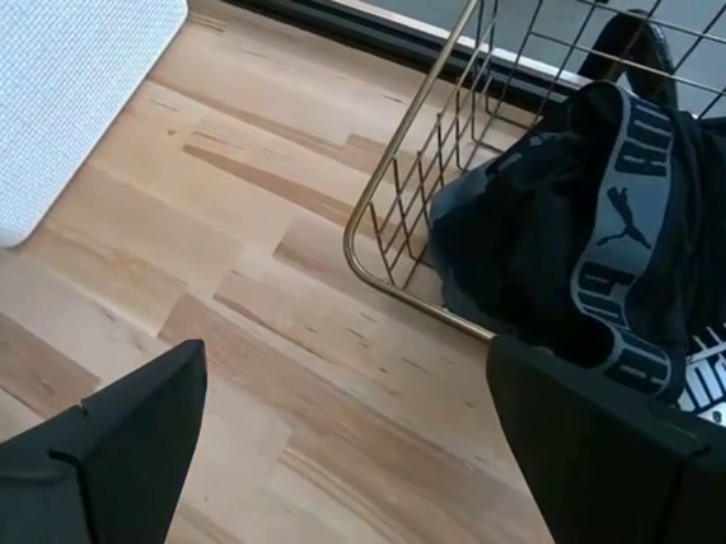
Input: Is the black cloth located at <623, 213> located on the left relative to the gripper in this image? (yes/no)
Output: no
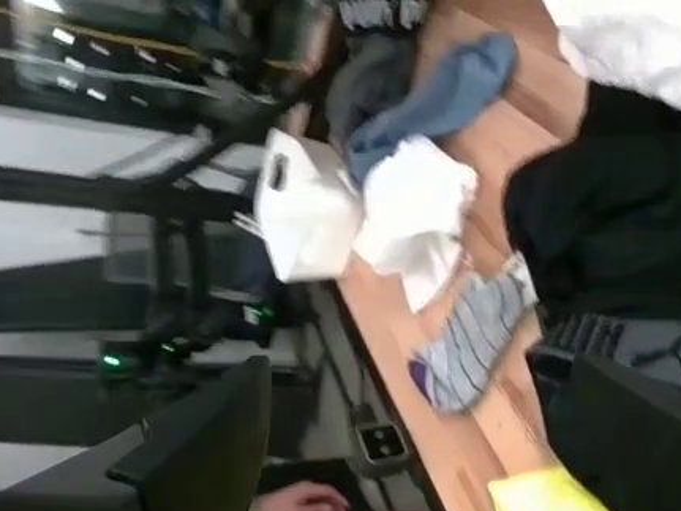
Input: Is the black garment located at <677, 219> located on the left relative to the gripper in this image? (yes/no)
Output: no
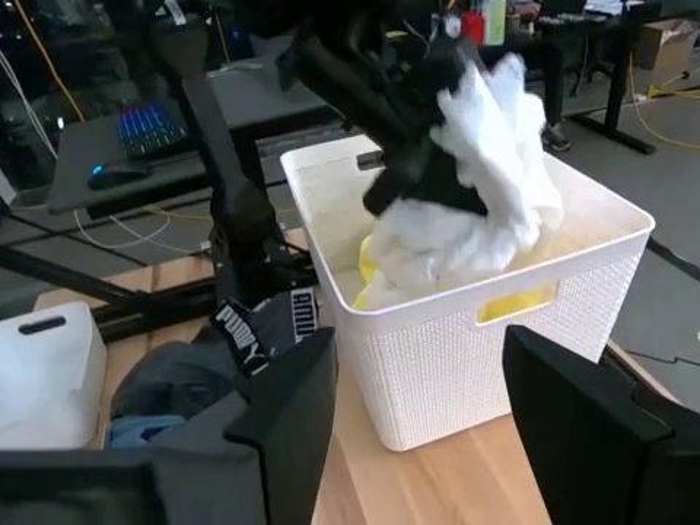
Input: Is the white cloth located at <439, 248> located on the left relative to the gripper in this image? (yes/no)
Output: no
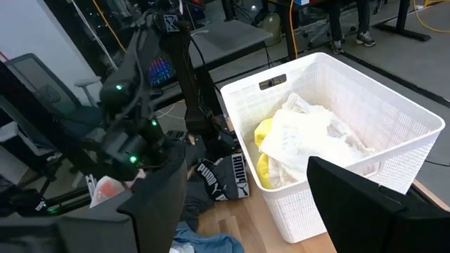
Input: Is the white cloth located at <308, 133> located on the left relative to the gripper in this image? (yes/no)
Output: no
